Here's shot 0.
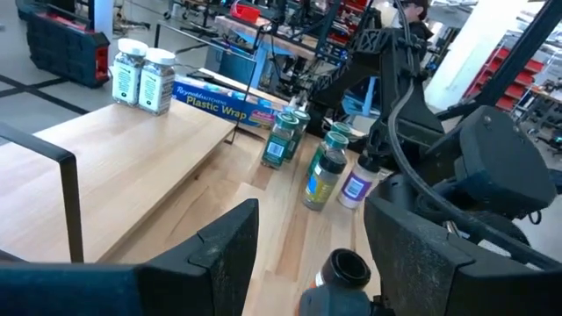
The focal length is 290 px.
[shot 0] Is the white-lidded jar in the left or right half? left
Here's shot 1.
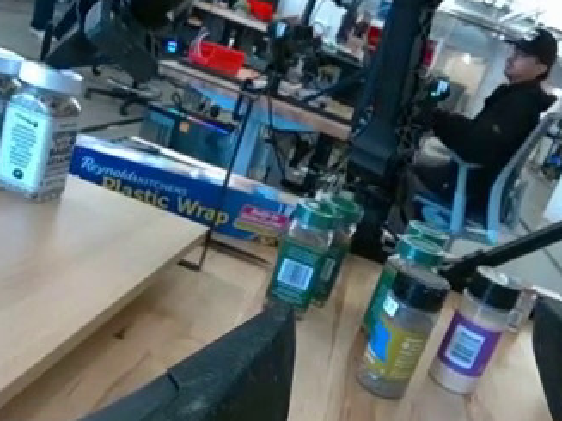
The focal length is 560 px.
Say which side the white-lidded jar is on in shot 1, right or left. left
